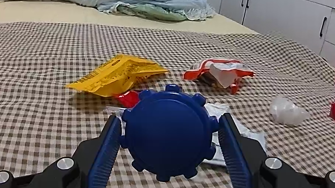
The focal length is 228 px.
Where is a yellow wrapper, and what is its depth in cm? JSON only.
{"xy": [116, 75], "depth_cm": 34.4}
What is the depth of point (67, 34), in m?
0.632
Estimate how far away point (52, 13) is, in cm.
87.2
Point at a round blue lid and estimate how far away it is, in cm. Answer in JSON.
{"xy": [169, 134], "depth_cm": 10.9}
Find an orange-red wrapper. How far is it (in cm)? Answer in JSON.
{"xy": [218, 73], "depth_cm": 42.5}
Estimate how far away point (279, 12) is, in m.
1.469
